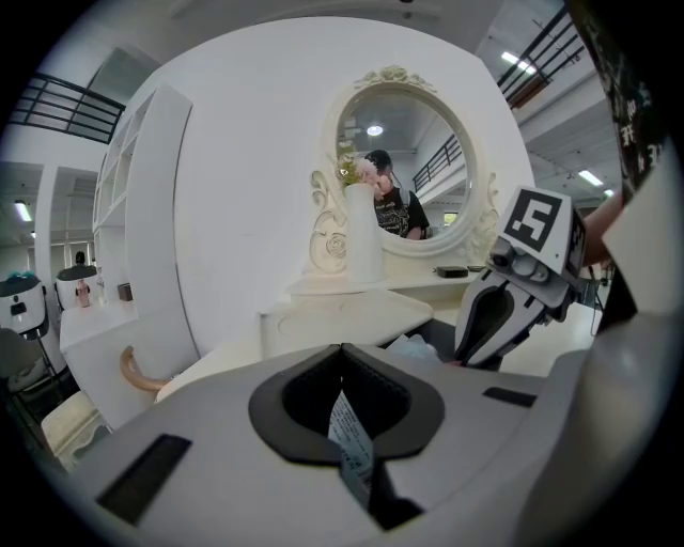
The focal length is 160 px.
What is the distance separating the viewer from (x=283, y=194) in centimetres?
47.4

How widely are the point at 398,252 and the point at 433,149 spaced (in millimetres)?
385

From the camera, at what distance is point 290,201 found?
1.554 ft

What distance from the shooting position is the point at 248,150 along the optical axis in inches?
18.32

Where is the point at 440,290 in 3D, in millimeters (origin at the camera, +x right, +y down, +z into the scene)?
(295, 61, 427)

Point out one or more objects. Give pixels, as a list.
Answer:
- thin printed slip (347, 433)

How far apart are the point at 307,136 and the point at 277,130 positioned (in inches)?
5.02

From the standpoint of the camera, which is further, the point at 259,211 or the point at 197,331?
the point at 197,331

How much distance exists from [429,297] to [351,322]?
327 millimetres

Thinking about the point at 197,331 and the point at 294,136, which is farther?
the point at 197,331

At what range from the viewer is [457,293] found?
0.43 meters

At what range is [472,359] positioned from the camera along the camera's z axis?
12.5 centimetres

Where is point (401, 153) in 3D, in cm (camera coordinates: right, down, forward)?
(19.7, -37.6, 43.7)

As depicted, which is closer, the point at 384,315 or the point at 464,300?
the point at 464,300

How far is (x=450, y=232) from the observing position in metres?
0.42

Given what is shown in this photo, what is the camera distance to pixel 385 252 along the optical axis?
457mm

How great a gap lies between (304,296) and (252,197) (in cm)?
40.1

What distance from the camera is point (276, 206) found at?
1.587ft
